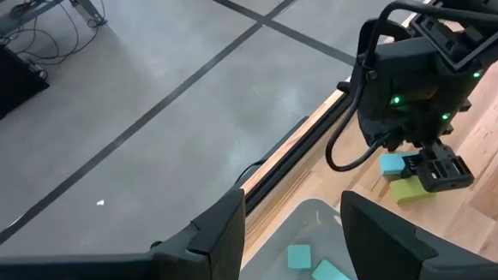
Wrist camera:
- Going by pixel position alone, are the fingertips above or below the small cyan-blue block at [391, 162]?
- Below
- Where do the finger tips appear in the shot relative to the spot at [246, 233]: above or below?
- Above
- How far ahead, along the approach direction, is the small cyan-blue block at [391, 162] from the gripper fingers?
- 307 mm
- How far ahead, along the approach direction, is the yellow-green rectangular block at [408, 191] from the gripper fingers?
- 267 mm
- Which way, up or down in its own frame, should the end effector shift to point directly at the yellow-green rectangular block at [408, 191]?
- Down
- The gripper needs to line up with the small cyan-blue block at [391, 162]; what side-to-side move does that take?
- 168 mm to the right
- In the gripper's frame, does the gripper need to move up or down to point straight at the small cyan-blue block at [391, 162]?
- Down
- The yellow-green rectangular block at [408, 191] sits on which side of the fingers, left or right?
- Right
